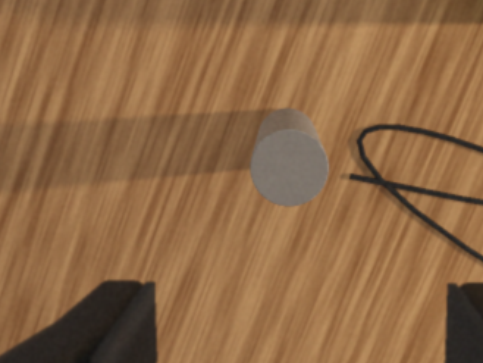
Whether the surface at 24,184 is to the gripper's right. Answer in JSON.
Answer: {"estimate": false}
Forward distance along the tool axis, fingertips to the cylinder, in cm? Answer in JSON.
Answer: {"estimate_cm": 10.8}
Sideways move to line up with the cylinder, please. I need it in cm. Answer in JSON. Use signs: + is right.
Answer: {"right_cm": -0.5}
i need the depth for the surface at 24,184
I need it in cm. Answer in JSON.
Answer: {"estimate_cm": 30.6}
In the gripper frame, how far must I translate up or down so I'm aligned with the cylinder, in cm? Answer in JSON. Positive means up.
Answer: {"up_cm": 1.6}
